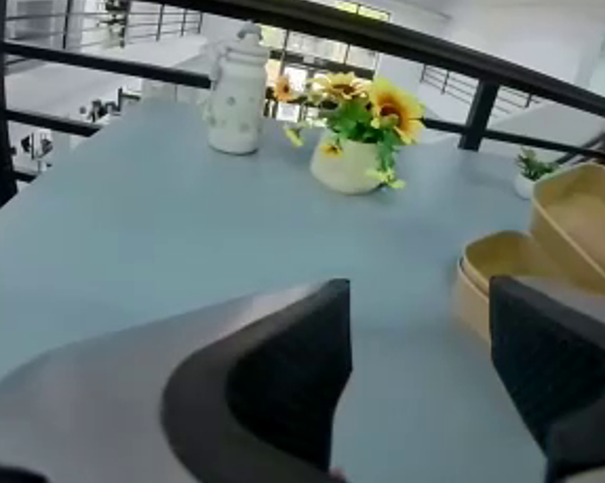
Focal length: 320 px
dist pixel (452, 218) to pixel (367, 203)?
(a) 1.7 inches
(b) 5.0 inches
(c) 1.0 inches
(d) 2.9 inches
(b) 5.0 inches
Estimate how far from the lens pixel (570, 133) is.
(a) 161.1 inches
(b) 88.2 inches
(b) 88.2 inches
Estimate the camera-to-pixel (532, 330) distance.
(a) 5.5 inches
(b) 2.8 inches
(b) 2.8 inches
